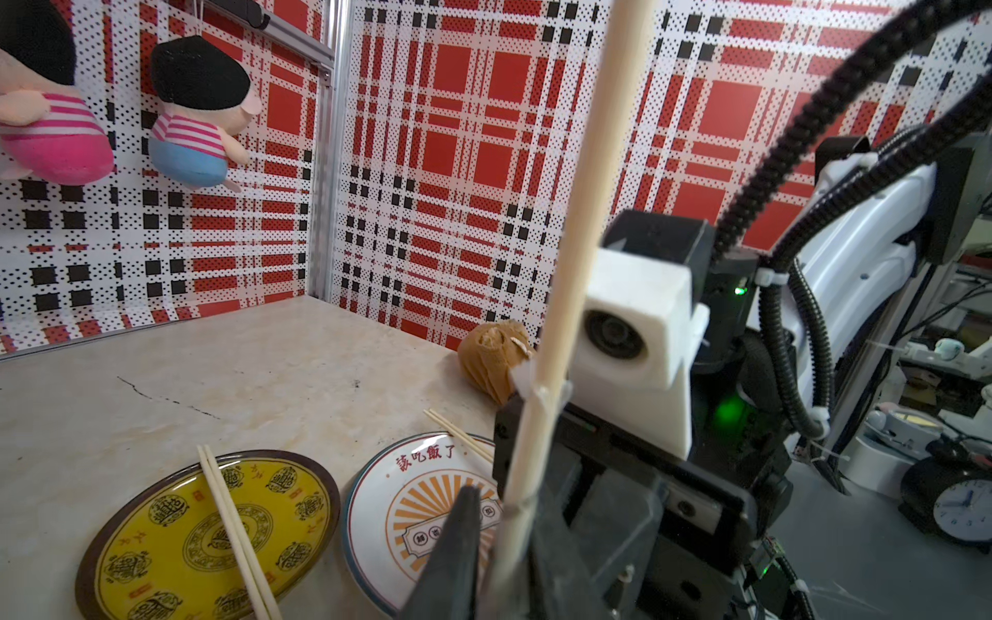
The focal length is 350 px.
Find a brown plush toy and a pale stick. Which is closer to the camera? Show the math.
Brown plush toy: pixel (494, 347), depth ≈ 46.2 cm
Pale stick: pixel (511, 552), depth ≈ 6.7 cm
Comparison: 6.7 < 46.2
Closer: pale stick
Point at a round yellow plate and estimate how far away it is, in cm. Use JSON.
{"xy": [156, 567], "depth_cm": 24.0}
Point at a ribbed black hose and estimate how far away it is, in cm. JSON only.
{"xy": [780, 158], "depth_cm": 11.4}
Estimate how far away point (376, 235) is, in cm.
76.3
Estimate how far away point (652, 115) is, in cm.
56.3
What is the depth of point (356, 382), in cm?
49.6
